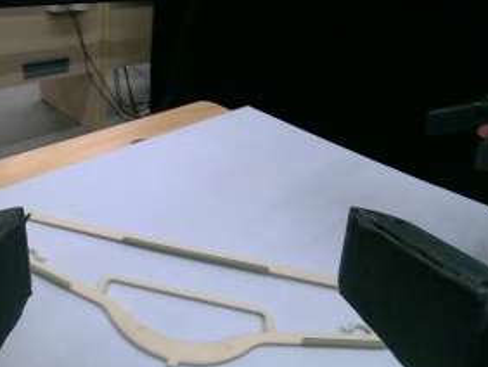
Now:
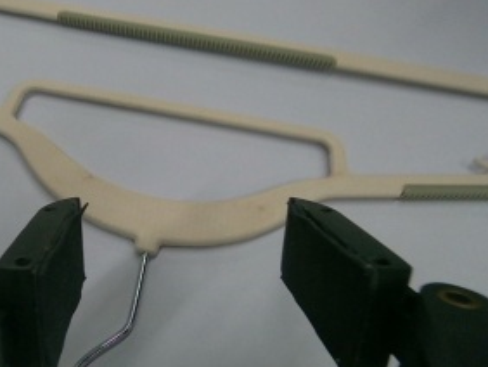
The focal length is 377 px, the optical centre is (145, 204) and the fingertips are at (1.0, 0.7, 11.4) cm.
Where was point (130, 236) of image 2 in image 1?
[164, 358]
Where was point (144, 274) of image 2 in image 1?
out of view
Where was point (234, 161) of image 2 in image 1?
[215, 322]
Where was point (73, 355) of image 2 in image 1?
out of view
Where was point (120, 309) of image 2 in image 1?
out of view
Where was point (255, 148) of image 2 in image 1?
[226, 315]
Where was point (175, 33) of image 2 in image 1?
[184, 251]
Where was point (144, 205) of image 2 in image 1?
[171, 343]
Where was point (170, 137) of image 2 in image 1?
[183, 308]
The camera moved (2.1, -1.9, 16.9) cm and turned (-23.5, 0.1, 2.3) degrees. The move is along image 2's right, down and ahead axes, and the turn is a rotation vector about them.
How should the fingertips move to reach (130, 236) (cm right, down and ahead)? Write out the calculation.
Match in image 1: (164, 358)
Lens distortion: small
Corrected for the turn = (164, 358) rotated by (23.5, -0.1, -2.3) degrees = (165, 195)
Disparity in y = 195 − 236 = -41 px
Pixels from centre = 195 − 204 = -9 px
Depth = (focal length × move down − pixels from centre × move ahead) ÷ disparity = (377 × (-1.9) − (-9) × 16.9) ÷ (-41) = (-716.3 − (-152.1)) ÷ (-41) = -564.2 ÷ (-41) = 13.8 cm
Right of the camera = (x − centre x) × depth ÷ focal length = (130 − 145) × 13.8 ÷ 377 = -0.5 cm
Down from the camera = (y − centre y) × depth ÷ focal length = (236 − 204) × 13.8 ÷ 377 = 1.2 cm
Offset = (right, down, depth) − fingertips = (-0.5, 1.2, 13.8) − (1.0, 0.7, 11.4) = (-1.5, 0.5, 2.4) cm
Between the fingers? no
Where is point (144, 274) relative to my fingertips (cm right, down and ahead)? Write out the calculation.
Match in image 1: out of view, so can't triangulate
Depth by eye ≈ 13.7 cm
Right of the camera = (x − centre x) × depth ÷ focal length = (144 − 145) × 13.7 ÷ 377 = 0.0 cm
Down from the camera = (y − centre y) × depth ÷ focal length = (274 − 204) × 13.7 ÷ 377 = 2.5 cm
Offset = (right, down, depth) − fingertips = (0.0, 2.5, 13.7) − (1.0, 0.7, 11.4) = (-1.0, 1.8, 2.3) cm
Between the fingers? no
